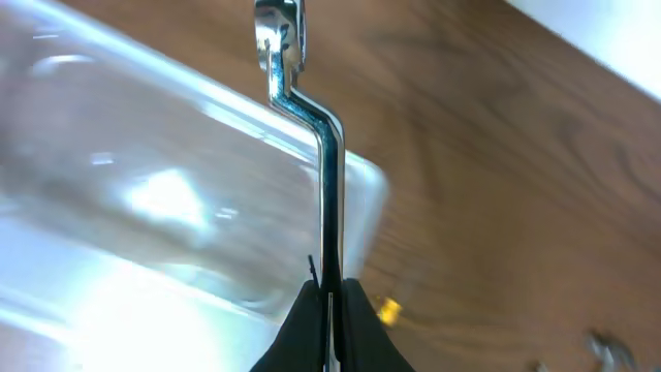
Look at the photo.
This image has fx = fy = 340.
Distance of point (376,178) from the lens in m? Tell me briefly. 0.332 m, roughly.
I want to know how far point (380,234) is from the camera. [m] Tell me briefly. Roughly 0.336 m.
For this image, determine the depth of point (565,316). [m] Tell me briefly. 0.370 m from the camera.
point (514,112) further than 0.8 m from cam No.
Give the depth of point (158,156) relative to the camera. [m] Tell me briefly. Maybe 0.303 m.
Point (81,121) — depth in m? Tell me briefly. 0.293 m or so.
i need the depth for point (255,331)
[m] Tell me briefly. About 0.324 m from the camera.
